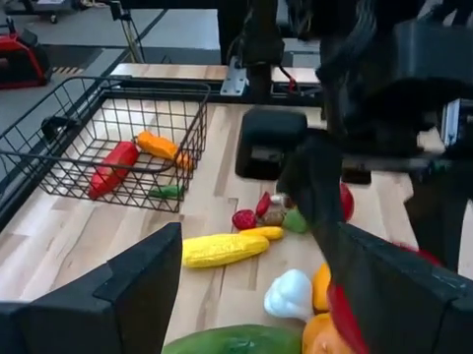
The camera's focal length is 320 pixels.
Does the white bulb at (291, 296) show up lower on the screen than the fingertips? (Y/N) Y
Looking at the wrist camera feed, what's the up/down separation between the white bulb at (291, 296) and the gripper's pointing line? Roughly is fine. Down: 18 cm
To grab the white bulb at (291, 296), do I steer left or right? Right
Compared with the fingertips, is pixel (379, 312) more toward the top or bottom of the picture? Bottom
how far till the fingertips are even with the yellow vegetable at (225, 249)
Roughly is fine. 27 cm
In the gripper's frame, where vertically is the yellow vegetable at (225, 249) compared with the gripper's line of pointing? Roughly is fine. Down: 17 cm
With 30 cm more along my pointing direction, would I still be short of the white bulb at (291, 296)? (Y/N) N
